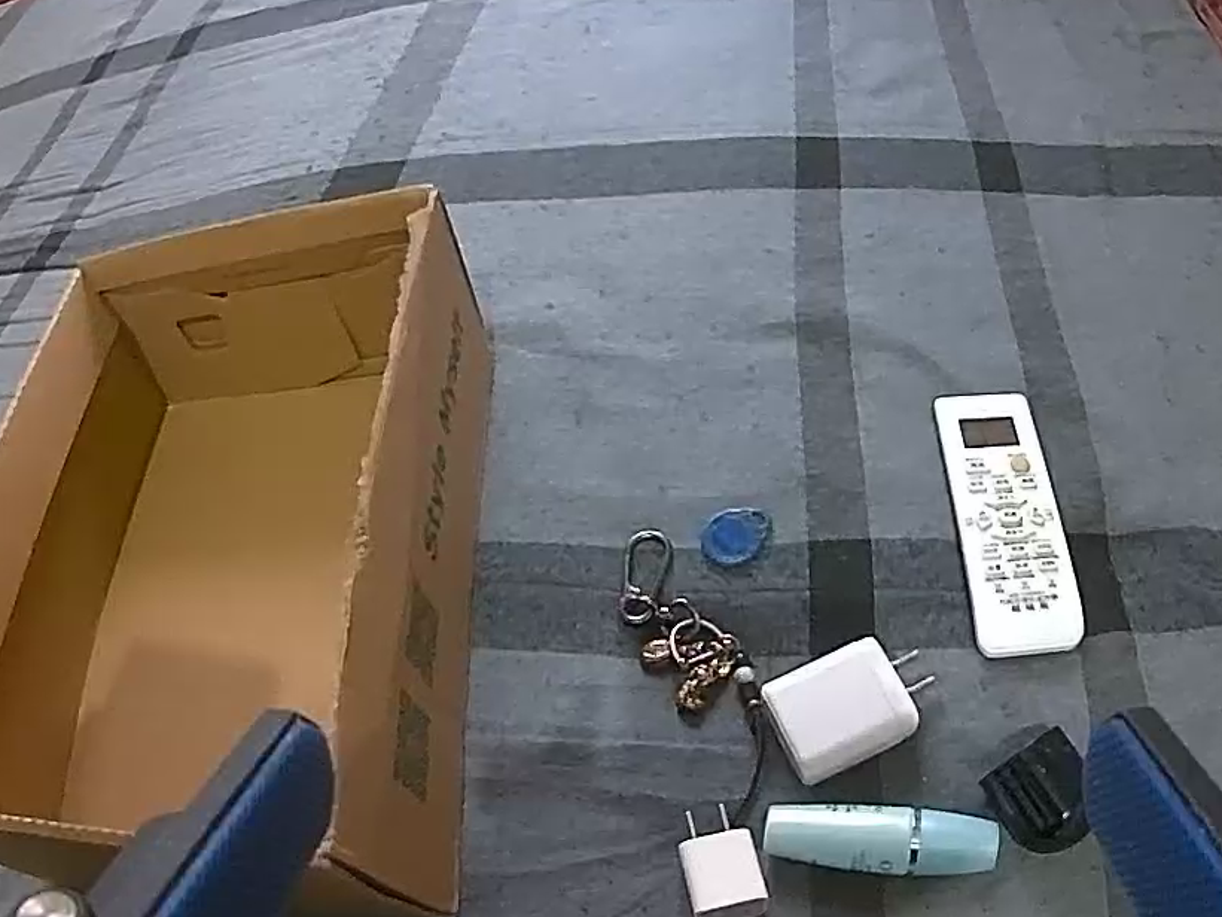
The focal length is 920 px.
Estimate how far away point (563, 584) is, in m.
0.401
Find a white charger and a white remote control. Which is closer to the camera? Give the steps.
White charger: at (843, 707), depth ≈ 34.1 cm
White remote control: at (1015, 553), depth ≈ 38.3 cm
Depths: 34.1 < 38.3
Answer: white charger
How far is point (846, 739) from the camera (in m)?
0.334
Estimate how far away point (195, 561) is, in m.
0.419
